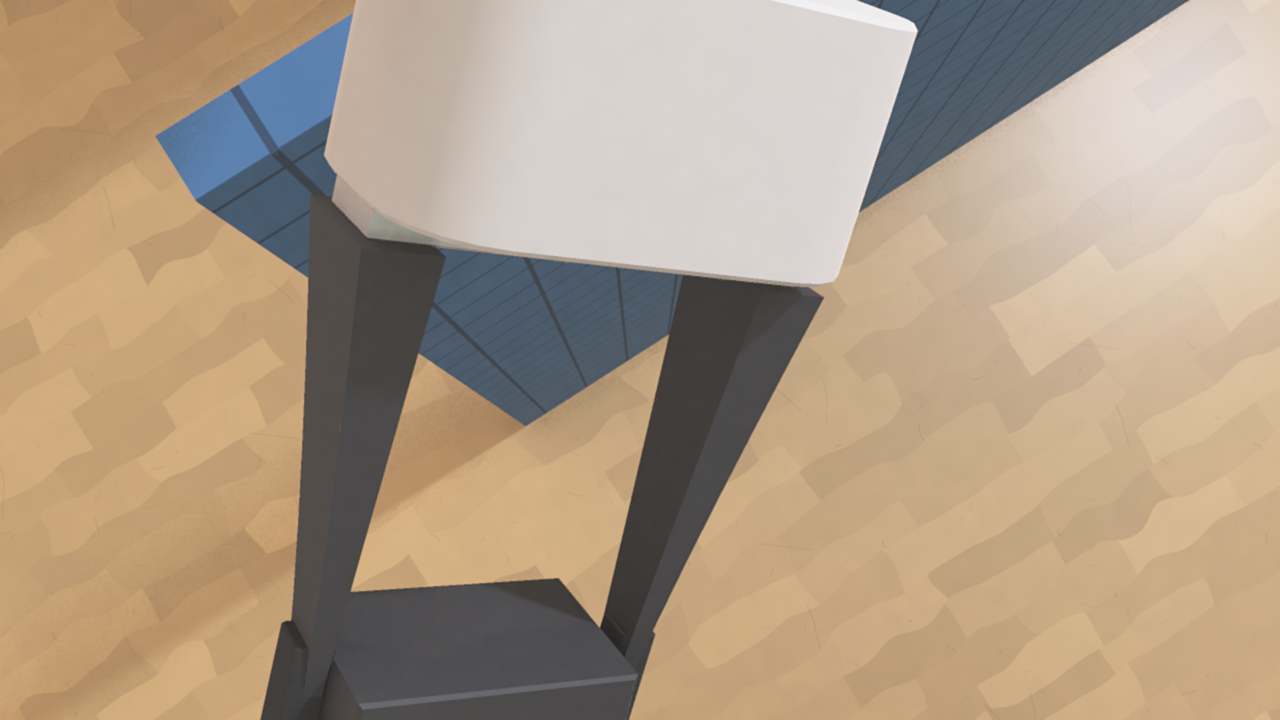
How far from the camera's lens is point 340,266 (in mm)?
264

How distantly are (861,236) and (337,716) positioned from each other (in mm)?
1212

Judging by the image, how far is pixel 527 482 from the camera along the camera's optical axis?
1.44 metres

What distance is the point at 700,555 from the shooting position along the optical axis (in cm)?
143.1

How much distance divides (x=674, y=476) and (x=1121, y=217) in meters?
1.24

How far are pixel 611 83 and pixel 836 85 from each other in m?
0.04

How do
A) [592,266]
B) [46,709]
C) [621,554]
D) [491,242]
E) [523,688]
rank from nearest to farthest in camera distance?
[491,242] < [523,688] < [621,554] < [592,266] < [46,709]

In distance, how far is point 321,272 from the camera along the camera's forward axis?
27.4 cm

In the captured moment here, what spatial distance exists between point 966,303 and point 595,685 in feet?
3.92

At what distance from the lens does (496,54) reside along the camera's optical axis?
237 millimetres

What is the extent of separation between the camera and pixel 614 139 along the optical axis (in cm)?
25.0

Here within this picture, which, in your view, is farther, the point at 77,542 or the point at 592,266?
the point at 77,542

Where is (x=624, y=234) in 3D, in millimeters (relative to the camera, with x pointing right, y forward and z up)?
(-3, 259, 22)

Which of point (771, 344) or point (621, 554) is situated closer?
point (771, 344)

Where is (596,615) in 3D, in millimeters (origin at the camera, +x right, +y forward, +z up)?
(-41, 1426, -242)

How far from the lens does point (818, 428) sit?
144.3 centimetres

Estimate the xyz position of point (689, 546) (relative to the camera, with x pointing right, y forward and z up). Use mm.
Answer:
(11, 325, -40)

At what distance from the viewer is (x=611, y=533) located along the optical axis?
1.43 m

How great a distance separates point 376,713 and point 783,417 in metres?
1.17

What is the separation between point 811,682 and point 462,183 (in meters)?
1.24

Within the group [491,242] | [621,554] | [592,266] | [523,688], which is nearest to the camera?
[491,242]

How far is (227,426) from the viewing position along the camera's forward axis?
4.737 ft

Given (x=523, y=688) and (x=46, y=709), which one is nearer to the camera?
(x=523, y=688)
